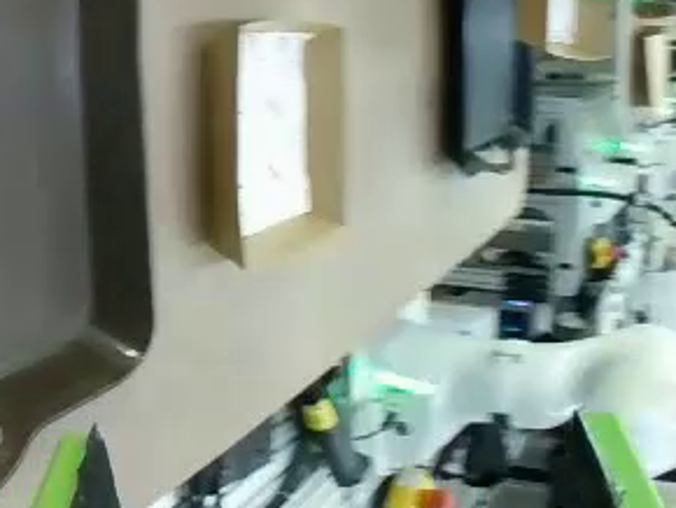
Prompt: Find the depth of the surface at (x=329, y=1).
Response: The surface at (x=329, y=1) sits about 632 mm away.

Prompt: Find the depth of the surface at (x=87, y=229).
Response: The surface at (x=87, y=229) sits about 411 mm away.

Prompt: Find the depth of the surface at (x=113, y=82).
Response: The surface at (x=113, y=82) sits about 395 mm away.

